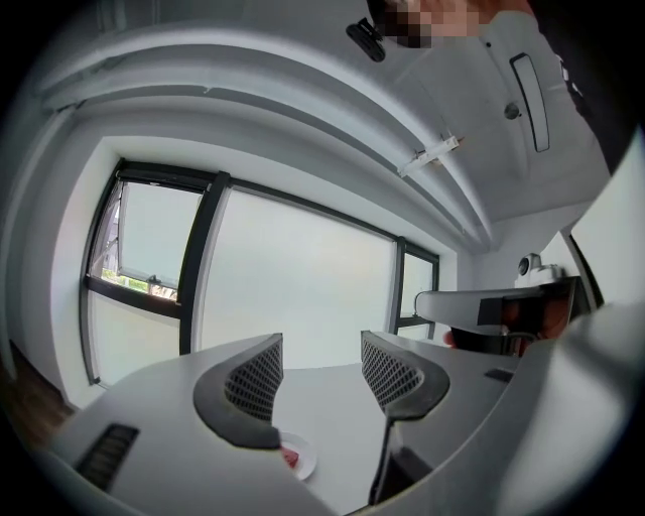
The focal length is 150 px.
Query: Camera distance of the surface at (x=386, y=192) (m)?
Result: 1.040 meters or so.
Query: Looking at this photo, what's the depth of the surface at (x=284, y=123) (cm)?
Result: Maybe 67.0 centimeters.
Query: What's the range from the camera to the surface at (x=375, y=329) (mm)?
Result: It's roughly 1326 millimeters from the lens.
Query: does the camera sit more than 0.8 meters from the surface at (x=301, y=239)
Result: Yes
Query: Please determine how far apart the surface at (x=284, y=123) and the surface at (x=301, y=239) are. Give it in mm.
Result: It comes to 748 millimeters.
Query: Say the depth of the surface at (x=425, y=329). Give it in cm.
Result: Roughly 166.4 centimeters.
